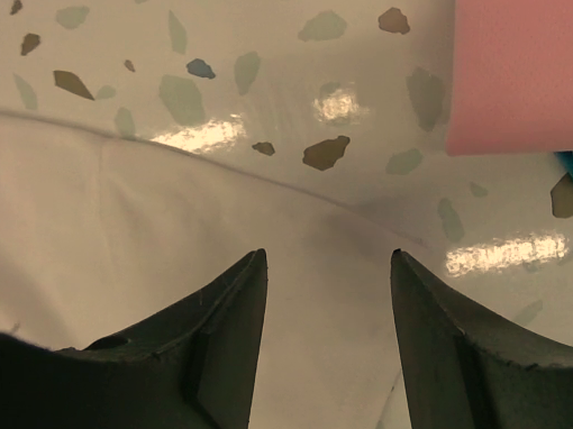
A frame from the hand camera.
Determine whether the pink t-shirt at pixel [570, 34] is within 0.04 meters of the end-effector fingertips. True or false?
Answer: false
